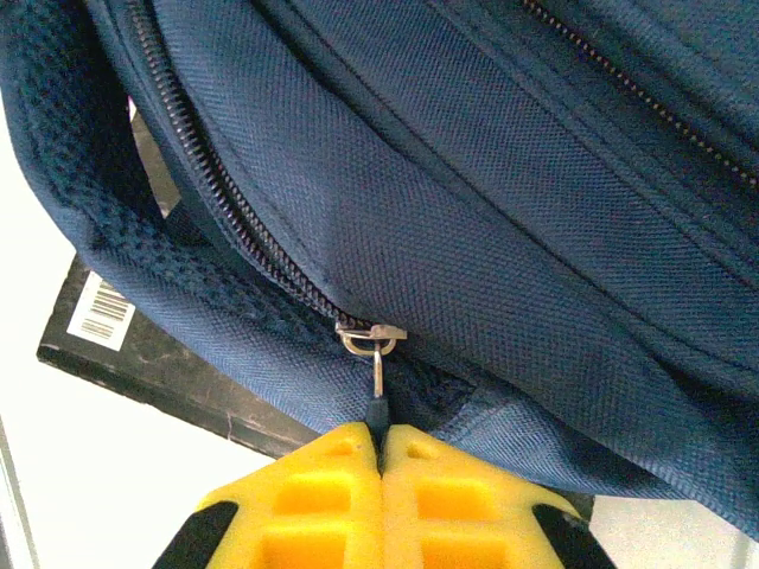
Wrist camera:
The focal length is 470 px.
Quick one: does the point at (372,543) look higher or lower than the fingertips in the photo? Lower.
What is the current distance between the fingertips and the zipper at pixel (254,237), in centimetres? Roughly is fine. Around 5 cm.
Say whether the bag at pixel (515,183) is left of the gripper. No.
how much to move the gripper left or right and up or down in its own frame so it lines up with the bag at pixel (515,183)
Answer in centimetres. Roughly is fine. 3 cm right, 5 cm up.
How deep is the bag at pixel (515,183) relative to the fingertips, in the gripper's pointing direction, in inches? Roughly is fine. Around 1 in.
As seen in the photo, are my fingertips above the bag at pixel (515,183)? No.
